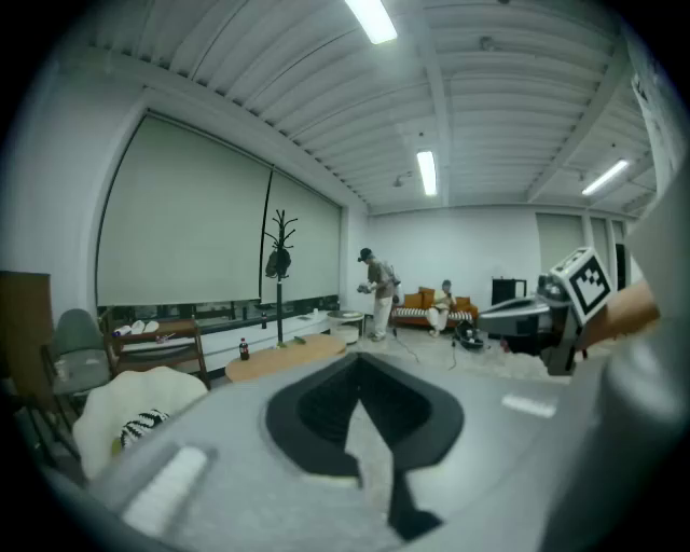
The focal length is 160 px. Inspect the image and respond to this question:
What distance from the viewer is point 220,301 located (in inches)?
56.40

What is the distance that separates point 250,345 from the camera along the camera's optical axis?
153.1 cm

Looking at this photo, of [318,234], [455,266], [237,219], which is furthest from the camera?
[455,266]

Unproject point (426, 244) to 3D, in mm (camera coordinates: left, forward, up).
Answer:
(-1648, 3505, 661)

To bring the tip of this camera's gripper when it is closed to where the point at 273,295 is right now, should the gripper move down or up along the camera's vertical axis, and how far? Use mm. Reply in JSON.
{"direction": "down", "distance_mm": 251}

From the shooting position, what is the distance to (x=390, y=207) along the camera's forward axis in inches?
148.58

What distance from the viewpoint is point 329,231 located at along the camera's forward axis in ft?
10.125

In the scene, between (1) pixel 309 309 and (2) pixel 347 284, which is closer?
(1) pixel 309 309

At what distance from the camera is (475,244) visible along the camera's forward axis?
2977 mm

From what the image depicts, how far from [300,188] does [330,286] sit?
183.8 cm

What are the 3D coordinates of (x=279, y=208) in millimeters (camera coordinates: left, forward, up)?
(1041, 2080, 907)

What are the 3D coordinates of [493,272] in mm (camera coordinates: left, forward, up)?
(-2898, 2788, 18)

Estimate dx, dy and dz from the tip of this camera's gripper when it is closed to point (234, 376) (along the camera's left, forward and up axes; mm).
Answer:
(707, 621, -555)

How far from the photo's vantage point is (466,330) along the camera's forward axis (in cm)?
231.1

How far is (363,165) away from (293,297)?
2388 mm

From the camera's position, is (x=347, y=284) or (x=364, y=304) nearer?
(x=347, y=284)

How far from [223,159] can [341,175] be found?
1928mm

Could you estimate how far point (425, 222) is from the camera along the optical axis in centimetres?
351.5

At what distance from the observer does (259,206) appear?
180.7cm

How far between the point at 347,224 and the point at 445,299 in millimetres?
2489

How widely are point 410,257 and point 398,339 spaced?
1931 mm

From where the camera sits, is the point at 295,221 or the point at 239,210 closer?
the point at 239,210

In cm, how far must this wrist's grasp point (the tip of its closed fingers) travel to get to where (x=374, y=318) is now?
257.2

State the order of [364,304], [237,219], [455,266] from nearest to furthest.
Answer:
[237,219], [455,266], [364,304]

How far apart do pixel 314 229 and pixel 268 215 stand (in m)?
0.887

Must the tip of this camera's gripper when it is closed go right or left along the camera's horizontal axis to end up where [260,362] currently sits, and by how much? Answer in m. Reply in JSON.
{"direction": "left", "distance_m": 0.646}

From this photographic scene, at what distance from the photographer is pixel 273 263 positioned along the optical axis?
1.575m
